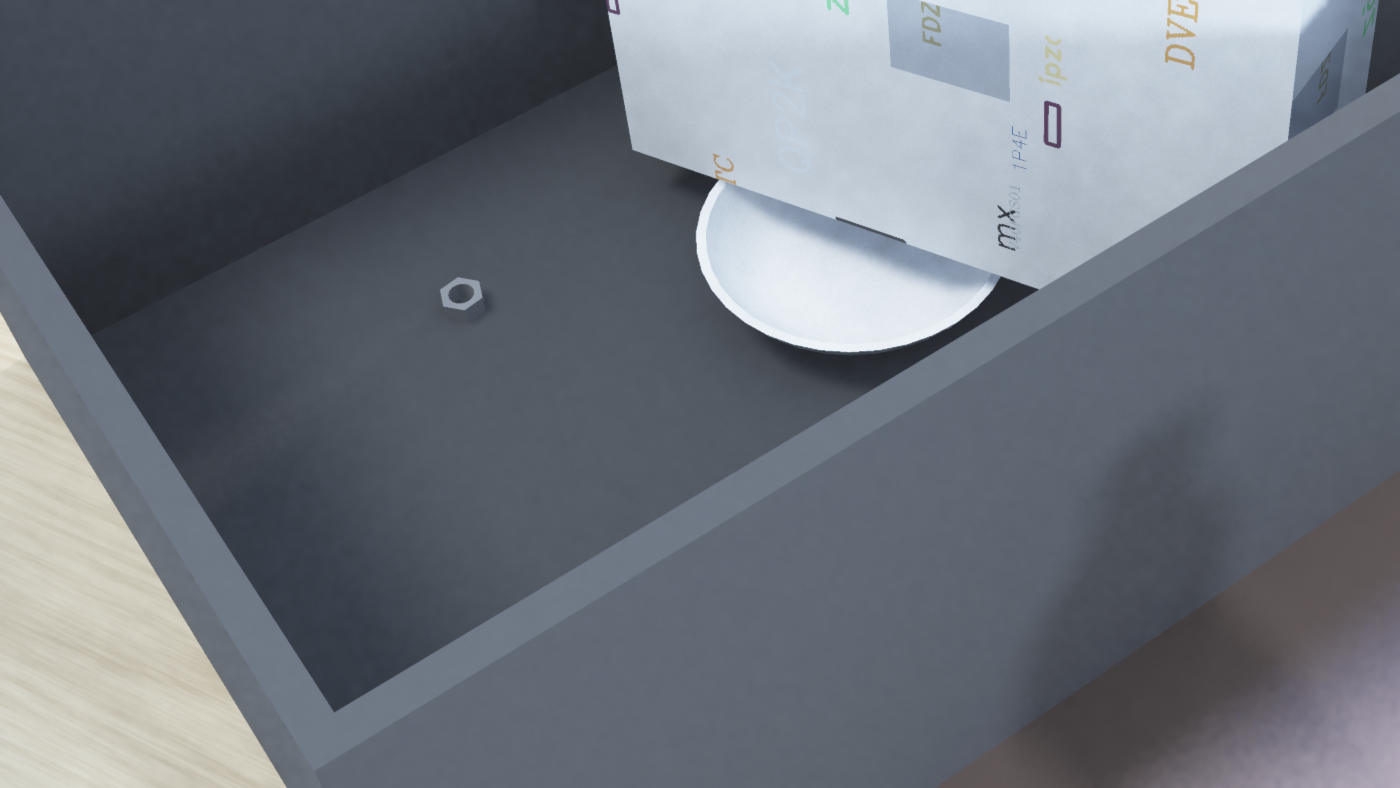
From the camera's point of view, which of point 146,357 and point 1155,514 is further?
point 146,357

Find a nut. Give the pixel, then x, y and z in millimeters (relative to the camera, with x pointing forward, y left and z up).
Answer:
(460, 292), at (643, 78, 33)

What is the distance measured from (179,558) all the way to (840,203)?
0.909 feet

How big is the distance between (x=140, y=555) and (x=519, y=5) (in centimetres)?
22.0

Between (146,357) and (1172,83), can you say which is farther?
(146,357)

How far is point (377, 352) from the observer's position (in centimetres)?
63.3

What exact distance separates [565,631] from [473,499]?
9.01 inches

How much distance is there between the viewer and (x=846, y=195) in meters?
0.604

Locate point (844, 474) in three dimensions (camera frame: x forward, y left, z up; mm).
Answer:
(392, -29, -16)

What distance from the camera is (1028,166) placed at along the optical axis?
551mm

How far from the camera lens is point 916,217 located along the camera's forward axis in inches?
23.30

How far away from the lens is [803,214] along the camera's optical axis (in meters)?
0.649

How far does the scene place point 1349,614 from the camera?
0.546 metres

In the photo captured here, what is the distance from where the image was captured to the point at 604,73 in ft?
2.320

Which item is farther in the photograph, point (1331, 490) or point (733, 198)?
point (733, 198)

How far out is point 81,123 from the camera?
59.4 centimetres

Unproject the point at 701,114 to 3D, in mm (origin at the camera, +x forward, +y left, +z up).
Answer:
(620, 0, 88)

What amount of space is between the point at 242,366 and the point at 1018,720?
0.273m
